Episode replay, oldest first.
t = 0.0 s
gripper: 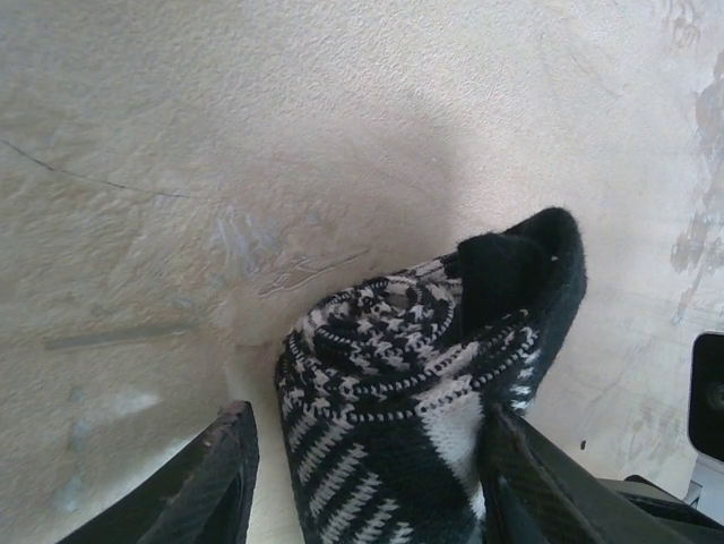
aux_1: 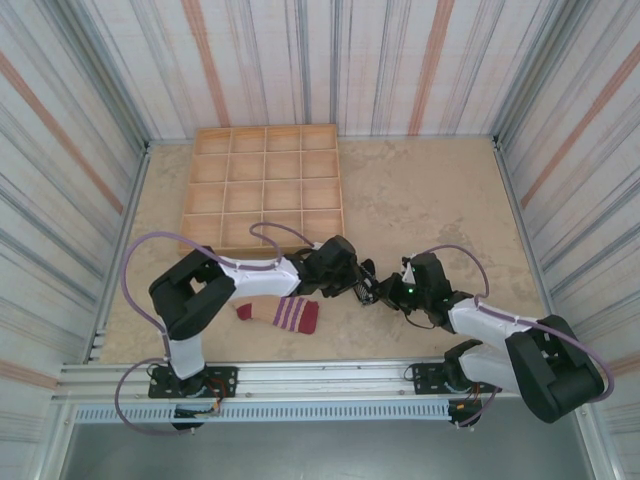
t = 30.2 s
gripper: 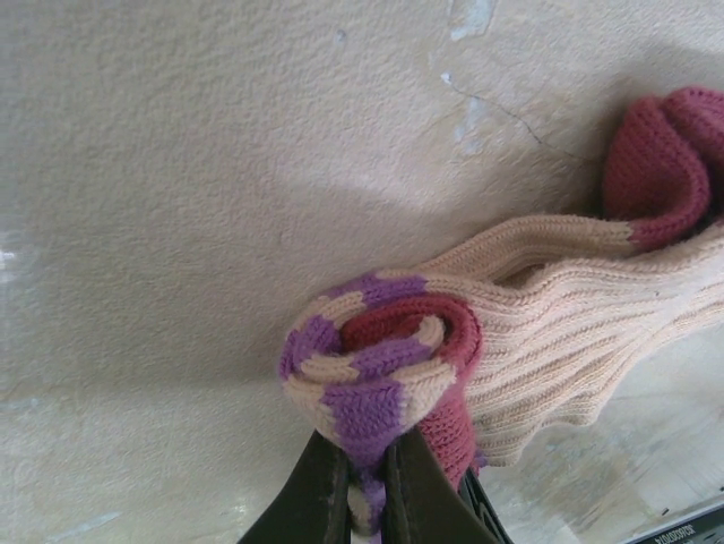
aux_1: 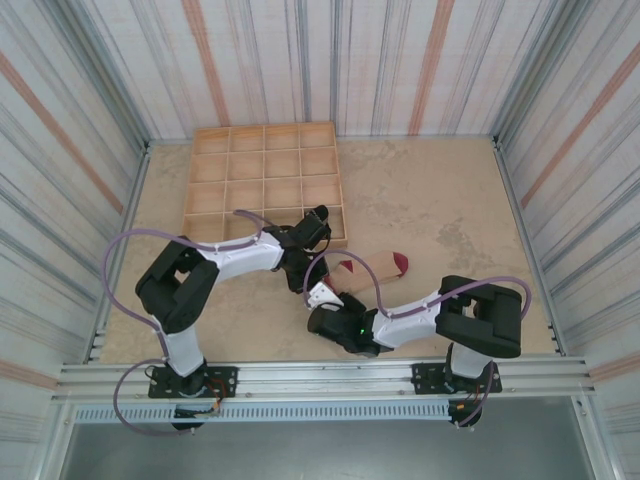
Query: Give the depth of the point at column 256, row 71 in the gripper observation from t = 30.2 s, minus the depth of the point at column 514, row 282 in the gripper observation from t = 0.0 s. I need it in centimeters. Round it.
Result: -2 cm.
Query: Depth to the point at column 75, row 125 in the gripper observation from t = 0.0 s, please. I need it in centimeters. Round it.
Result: 7 cm.
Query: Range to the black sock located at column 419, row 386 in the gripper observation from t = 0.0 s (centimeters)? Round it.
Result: 8 cm.
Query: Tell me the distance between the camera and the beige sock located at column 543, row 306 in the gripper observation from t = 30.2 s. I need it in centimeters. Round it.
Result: 9 cm.
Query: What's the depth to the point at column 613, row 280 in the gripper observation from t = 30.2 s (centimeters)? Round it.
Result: 9 cm.
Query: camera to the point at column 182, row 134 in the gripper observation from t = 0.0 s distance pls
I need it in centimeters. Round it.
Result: 8 cm.
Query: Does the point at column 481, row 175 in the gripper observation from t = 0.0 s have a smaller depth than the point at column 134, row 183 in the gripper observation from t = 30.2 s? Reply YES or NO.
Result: NO.
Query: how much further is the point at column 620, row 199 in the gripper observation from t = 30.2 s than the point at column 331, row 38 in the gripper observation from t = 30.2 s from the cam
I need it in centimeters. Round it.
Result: 3 cm.
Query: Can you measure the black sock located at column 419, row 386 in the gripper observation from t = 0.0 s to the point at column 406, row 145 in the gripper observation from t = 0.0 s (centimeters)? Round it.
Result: 7 cm.
